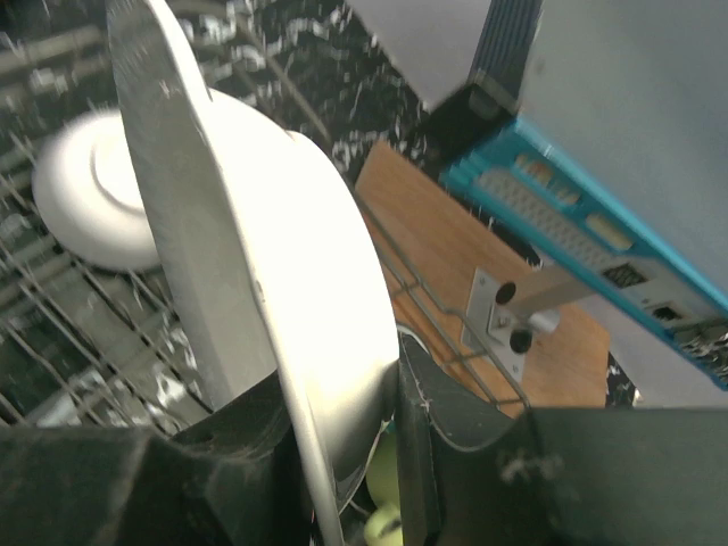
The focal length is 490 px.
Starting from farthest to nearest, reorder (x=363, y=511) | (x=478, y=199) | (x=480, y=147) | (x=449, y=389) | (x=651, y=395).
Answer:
1. (x=651, y=395)
2. (x=363, y=511)
3. (x=478, y=199)
4. (x=480, y=147)
5. (x=449, y=389)

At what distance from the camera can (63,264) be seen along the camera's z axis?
0.334 metres

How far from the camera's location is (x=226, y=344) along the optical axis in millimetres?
188

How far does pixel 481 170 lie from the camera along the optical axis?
0.613ft

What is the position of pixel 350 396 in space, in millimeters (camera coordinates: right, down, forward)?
(-3, 27, 106)

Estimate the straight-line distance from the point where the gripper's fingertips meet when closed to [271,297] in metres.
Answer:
0.068

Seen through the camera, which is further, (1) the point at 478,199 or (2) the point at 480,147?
(1) the point at 478,199

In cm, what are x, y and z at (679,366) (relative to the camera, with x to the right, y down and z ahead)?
(44.3, 13.2, 68.4)

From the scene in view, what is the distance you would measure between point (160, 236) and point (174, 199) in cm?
2.4

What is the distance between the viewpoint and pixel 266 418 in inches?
3.21

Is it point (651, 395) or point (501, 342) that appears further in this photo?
point (651, 395)

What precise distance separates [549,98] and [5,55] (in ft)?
1.254

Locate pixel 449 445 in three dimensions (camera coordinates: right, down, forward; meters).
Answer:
(0.011, 0.021, 0.060)

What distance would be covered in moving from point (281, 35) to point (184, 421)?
0.395 metres

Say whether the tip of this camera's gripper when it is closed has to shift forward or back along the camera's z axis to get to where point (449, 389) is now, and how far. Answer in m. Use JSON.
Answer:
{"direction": "back", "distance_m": 0.053}

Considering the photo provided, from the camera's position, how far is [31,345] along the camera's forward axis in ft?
1.022

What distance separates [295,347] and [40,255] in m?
0.317

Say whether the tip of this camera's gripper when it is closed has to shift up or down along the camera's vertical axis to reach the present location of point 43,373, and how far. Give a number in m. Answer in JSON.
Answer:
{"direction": "down", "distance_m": 0.043}

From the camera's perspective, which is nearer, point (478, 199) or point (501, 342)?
point (478, 199)

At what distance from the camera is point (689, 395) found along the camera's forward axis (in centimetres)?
69.2

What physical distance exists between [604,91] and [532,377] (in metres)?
0.433

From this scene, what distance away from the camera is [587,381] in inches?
25.16

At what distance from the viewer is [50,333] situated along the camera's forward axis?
1.047ft

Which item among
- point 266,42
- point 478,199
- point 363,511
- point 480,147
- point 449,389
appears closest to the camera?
point 449,389

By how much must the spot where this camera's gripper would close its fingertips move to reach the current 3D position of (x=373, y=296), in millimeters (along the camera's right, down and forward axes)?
(4, -15, -32)

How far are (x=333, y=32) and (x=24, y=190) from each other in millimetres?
378

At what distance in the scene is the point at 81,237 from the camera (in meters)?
0.313
